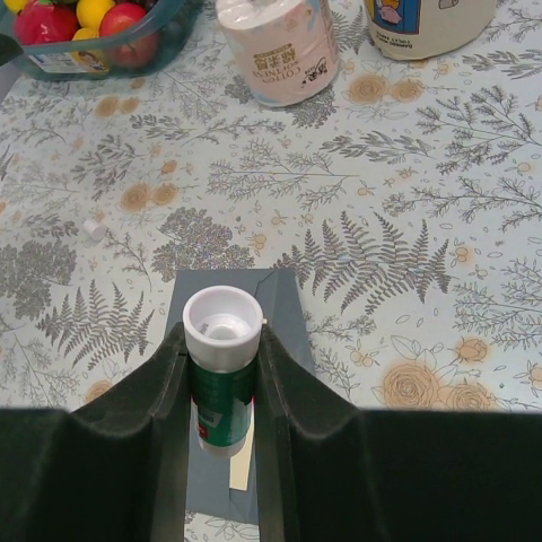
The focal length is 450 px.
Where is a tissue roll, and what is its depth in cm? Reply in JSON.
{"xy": [282, 44], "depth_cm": 42.6}
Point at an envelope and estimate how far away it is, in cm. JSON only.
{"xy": [272, 287], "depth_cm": 42.1}
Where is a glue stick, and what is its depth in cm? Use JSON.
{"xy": [223, 318], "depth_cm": 11.6}
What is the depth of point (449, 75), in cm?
43.9
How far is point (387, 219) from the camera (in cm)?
40.5
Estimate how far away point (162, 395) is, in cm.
8.8
